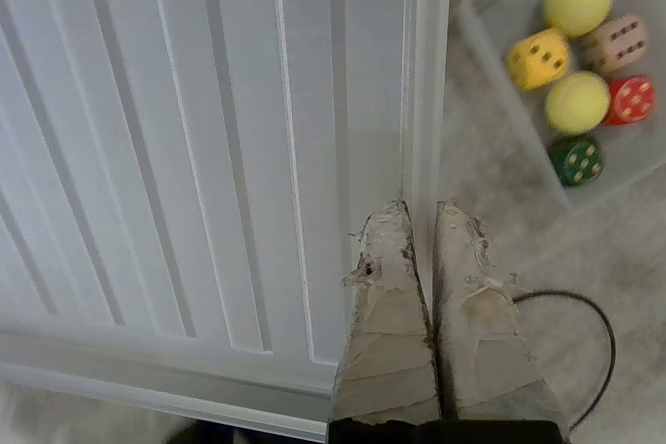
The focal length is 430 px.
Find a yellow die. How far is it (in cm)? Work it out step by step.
Position in the image: (537, 59)
Opposite edges: (529, 37), (549, 82)
Apparent span = sqrt((549 - 529)^2 + (82 - 37)^2) = 49 px
True span: about 5.2 cm
Depth = focal length * true span / apparent span = 430 * 5.2 / 49 = 45.6 cm
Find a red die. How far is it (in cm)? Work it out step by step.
Position in the image: (632, 89)
Opposite edges: (629, 77), (629, 123)
Apparent span = 123 - 77 = 46 px
True span: about 5.0 cm
Depth = focal length * true span / apparent span = 430 * 5.0 / 46 = 46.7 cm
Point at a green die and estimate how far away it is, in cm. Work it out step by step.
Position in the image: (573, 152)
Opposite edges: (554, 169), (600, 148)
Apparent span = sqrt((600 - 554)^2 + (169 - 148)^2) = 51 px
True span: about 5.5 cm
Depth = focal length * true span / apparent span = 430 * 5.5 / 51 = 46.4 cm
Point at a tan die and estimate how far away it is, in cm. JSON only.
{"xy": [614, 45], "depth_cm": 45.8}
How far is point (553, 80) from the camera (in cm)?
49.6
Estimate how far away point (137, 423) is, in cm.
62.0
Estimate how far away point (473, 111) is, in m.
0.521
